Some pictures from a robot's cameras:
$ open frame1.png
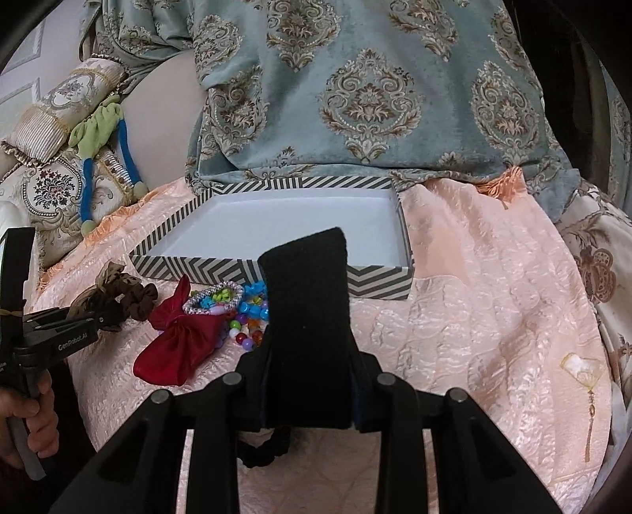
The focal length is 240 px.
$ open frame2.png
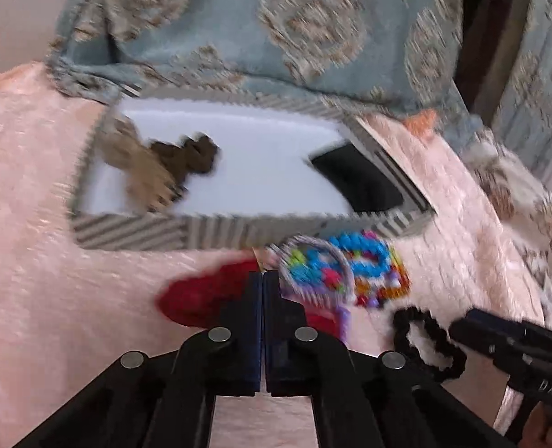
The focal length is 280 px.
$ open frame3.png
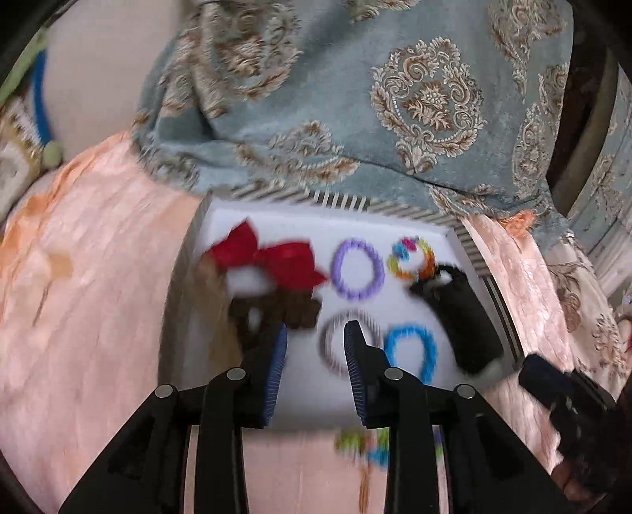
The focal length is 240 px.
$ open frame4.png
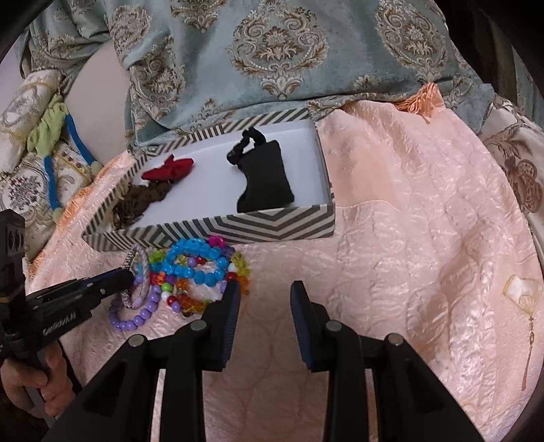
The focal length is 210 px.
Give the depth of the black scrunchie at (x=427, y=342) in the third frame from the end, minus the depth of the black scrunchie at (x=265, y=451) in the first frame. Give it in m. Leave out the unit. 0.082
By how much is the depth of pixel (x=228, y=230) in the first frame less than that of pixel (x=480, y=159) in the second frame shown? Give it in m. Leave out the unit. 0.164
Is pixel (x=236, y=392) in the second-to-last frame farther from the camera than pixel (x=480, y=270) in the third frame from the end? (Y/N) N
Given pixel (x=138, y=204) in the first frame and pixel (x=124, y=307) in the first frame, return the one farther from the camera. pixel (x=138, y=204) in the first frame
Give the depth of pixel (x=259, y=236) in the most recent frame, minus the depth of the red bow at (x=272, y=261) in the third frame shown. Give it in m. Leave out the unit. -0.038
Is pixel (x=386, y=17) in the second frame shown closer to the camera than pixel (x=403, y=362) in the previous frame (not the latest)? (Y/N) N
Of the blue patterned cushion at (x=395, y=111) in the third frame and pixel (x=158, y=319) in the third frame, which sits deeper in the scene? blue patterned cushion at (x=395, y=111) in the third frame
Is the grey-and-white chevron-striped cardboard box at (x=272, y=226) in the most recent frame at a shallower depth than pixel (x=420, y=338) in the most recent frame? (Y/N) N
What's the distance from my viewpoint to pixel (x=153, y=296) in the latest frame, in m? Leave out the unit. 0.155
